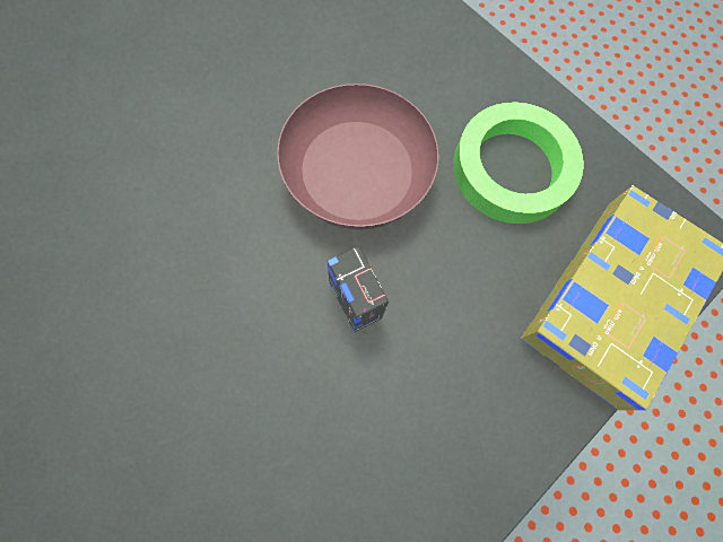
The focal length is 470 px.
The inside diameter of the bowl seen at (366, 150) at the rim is 13.5 cm.
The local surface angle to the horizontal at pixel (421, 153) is 51 degrees.
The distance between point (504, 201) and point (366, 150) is 13.2 cm.
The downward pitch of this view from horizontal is 73 degrees.
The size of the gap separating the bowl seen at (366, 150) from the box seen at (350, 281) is 2.6 cm.
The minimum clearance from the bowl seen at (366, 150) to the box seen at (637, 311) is 13.4 cm.
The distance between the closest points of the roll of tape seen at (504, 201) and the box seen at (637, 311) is 3.5 cm.
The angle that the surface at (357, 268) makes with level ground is 0 degrees.
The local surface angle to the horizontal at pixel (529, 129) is 90 degrees.
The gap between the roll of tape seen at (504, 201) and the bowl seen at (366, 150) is 2.4 cm.
